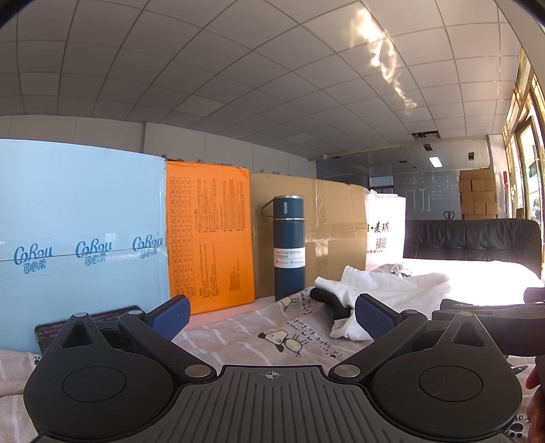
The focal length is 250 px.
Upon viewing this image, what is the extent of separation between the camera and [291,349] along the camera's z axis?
280 mm

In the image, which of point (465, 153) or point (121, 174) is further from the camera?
point (465, 153)

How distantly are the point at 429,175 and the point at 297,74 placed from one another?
4.21 metres

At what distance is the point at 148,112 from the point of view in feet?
10.50

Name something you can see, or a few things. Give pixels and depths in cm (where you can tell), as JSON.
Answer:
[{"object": "sheet", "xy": [259, 327]}, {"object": "white bag", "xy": [385, 232], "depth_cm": 86.2}, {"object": "orange box", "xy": [209, 235], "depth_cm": 47.0}, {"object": "dark blue vacuum bottle", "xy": [288, 247], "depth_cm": 50.4}, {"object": "cardboard box", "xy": [327, 225], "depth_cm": 66.3}, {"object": "phone", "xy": [53, 332]}]

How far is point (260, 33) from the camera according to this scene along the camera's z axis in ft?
5.93

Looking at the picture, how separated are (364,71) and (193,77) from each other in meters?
2.00

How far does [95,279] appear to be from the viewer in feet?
0.86

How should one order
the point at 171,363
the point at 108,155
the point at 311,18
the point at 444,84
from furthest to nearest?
the point at 444,84 > the point at 311,18 > the point at 108,155 > the point at 171,363

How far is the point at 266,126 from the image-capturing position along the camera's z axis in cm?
426.4

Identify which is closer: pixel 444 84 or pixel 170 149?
pixel 444 84

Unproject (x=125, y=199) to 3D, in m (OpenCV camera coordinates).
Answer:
(-0.203, -0.048, 0.305)

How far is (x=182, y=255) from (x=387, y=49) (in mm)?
2752

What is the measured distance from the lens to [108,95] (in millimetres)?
2447

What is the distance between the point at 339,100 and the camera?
3179 mm

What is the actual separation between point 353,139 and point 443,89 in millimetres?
2490

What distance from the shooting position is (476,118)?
2915mm

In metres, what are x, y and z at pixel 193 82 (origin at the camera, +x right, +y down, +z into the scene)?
(-0.980, -1.871, 2.604)
